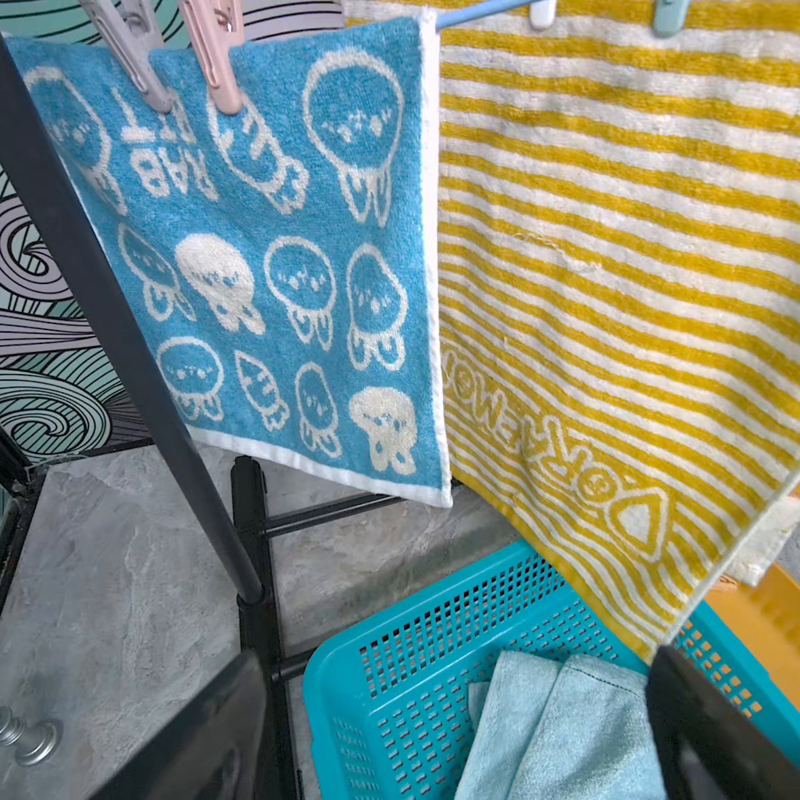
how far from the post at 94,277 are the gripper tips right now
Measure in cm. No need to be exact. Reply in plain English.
The separation between the fingertips and the post at 94,277 measures 26 centimetres.
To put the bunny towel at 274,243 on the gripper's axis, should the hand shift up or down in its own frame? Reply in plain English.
In gripper coordinates, pointing straight at the bunny towel at 274,243 requires the gripper to move up.
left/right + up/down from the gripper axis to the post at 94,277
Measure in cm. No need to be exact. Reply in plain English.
The in-plane displacement from the gripper axis to the post at 94,277 amounts to 19 centimetres left and 4 centimetres up.
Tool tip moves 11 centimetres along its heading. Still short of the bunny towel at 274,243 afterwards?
yes
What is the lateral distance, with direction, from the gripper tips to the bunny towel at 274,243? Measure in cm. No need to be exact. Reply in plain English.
The arm's lateral step to align the jaws with the bunny towel at 274,243 is 10 centimetres left.
